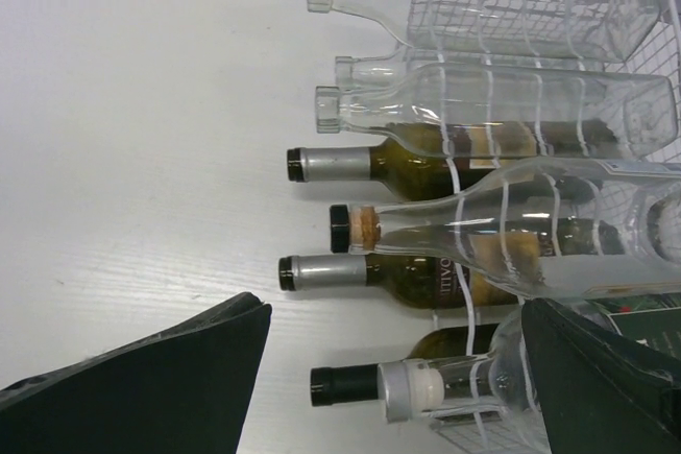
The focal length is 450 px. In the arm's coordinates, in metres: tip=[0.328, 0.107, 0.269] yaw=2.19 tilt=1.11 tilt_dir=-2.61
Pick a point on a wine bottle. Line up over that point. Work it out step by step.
Wine bottle: pixel (657, 242)
Where the gripper would land: (345, 333)
Error right in the image ~ 0.222 m
Error up in the image ~ 0.065 m
Image right, in the arm's axes = (cos(yaw), sin(yaw)) = (cos(2.19), sin(2.19)) = (-0.580, 0.814)
Image up, in the arm's axes = (-sin(yaw), cos(yaw)) = (-0.814, -0.580)
Move = error right * image right + error up * image up = 0.222 * (-0.580, 0.814) + 0.065 * (-0.814, -0.580) = (-0.182, 0.143) m
Goal = tip + move = (0.328, 0.107) + (-0.182, 0.143) = (0.146, 0.250) m
Distance to move = sqrt((-0.182)**2 + 0.143**2) = 0.231 m
Lined up already (within 0.02 m)? 0.231 >= 0.02, so no
